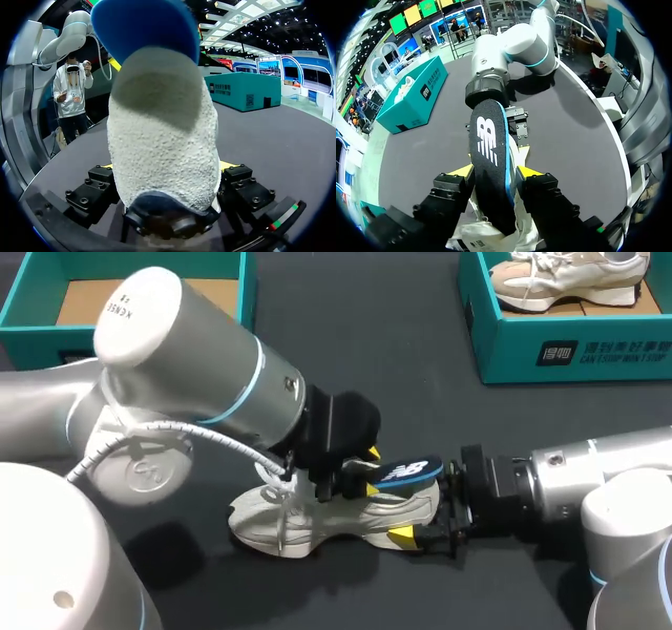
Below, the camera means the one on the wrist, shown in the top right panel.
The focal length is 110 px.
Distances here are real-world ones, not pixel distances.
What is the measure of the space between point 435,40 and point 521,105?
7.449 m

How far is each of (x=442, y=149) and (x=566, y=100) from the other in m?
0.408

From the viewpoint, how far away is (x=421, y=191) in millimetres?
217

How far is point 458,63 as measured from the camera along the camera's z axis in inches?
25.03

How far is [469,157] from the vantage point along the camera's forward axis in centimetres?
25.9

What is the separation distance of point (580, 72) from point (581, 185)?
7.475ft

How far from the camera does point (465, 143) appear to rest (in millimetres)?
284

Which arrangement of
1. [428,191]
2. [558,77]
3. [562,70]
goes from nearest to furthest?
[428,191]
[558,77]
[562,70]

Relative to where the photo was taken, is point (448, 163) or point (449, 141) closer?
point (448, 163)

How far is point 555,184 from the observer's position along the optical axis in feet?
0.245

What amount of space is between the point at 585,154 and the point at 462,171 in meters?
0.271

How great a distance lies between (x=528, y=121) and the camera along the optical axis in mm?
288

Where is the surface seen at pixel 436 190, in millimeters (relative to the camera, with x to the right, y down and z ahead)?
(-51, 52, 68)

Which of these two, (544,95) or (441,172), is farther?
(544,95)

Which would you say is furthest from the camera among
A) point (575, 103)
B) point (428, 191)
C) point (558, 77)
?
point (558, 77)

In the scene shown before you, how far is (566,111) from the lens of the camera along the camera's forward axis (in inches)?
11.19

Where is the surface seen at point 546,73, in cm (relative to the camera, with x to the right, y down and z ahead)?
(14.4, -16.0, 29.5)

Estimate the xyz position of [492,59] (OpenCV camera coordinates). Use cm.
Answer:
(-1.9, -15.3, 22.6)

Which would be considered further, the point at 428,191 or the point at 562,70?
the point at 562,70

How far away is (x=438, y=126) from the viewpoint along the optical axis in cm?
33.7

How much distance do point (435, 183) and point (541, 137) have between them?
242mm

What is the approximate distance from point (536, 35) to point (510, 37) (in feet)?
0.215

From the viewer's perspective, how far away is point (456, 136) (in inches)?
11.82
